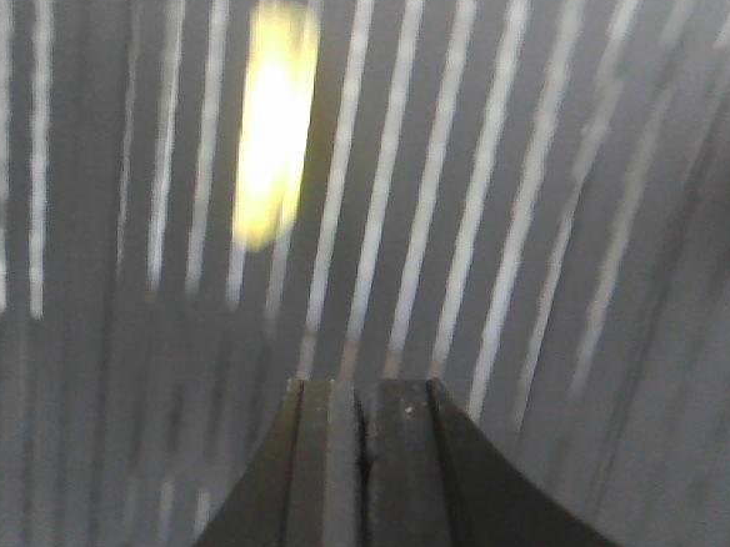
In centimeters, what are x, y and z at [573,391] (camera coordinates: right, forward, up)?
(7.3, 21.9, -4.1)

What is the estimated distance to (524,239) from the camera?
0.21 m

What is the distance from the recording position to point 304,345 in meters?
0.23

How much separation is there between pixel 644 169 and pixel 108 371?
0.21m

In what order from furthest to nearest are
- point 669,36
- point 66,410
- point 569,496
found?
point 66,410, point 569,496, point 669,36

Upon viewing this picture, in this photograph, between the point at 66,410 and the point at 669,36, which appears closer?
the point at 669,36

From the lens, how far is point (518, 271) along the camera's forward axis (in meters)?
0.21

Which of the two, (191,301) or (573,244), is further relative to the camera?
(191,301)

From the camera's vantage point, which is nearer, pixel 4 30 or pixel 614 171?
pixel 614 171

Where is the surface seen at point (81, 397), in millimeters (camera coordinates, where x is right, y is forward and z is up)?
(-117, 258, -51)

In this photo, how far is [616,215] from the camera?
199 mm

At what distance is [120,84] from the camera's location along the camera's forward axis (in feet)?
0.71

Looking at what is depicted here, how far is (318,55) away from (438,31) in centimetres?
4.0

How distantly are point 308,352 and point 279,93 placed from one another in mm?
95

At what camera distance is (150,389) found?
25.0cm

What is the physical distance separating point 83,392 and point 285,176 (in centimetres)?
12.8

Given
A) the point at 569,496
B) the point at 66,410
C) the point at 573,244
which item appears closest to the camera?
the point at 573,244

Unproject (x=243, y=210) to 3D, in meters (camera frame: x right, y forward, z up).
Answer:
(-0.044, 0.222, 0.023)

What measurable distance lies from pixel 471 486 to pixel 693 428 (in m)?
0.17

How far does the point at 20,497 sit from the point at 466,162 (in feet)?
0.79

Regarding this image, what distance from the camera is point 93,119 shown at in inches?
8.73

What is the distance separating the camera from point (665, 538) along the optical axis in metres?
0.23

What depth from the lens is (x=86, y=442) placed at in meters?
0.26
